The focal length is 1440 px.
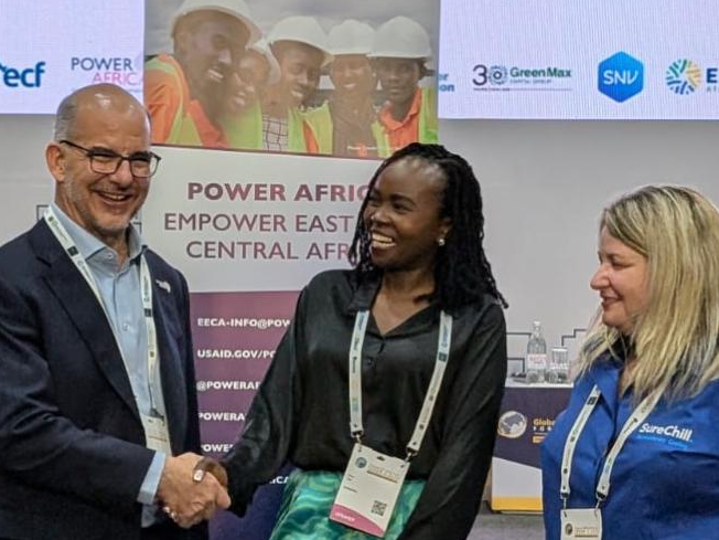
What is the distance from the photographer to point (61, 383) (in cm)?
221

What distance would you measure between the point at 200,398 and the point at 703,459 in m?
2.57

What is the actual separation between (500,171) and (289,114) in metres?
2.78

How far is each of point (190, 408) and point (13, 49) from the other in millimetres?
4479

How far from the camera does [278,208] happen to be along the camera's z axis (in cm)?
437

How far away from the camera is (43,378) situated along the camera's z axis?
2178 millimetres

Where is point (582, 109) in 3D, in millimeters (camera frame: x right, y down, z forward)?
(1043, -747, 6867)

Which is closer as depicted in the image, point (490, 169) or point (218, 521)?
point (218, 521)

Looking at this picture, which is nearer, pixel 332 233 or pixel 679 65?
pixel 332 233

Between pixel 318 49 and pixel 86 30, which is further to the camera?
pixel 86 30

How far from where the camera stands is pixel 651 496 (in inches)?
81.7

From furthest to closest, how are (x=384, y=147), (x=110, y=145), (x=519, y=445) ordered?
(x=519, y=445), (x=384, y=147), (x=110, y=145)

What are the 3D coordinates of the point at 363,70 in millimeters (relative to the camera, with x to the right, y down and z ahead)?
(10, -604, 4393)

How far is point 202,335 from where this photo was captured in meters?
4.38

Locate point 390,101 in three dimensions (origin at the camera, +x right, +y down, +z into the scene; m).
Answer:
(0.09, -0.51, 4.39)

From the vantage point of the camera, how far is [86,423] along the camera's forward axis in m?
2.24

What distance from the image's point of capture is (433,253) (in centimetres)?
248

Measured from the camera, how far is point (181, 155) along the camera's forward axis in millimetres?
4358

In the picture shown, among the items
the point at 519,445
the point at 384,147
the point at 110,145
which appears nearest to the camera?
the point at 110,145

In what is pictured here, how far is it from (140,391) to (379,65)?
228 centimetres

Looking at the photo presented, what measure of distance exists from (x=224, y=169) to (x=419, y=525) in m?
2.21

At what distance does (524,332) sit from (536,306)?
0.15m

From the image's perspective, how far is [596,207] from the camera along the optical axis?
23.4ft
